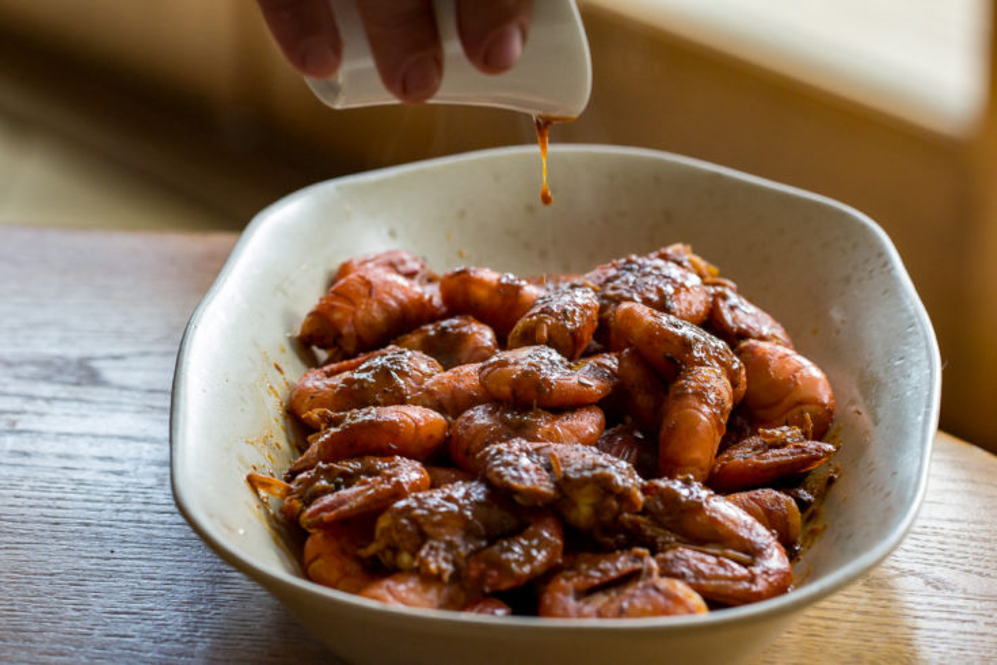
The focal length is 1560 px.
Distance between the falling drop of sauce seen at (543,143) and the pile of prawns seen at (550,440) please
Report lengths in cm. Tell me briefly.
Approximately 12.4 cm.
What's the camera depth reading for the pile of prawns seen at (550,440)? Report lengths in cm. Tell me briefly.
Depth: 46.9 cm.
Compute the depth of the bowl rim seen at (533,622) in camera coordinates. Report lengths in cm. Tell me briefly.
Depth: 37.9 cm.
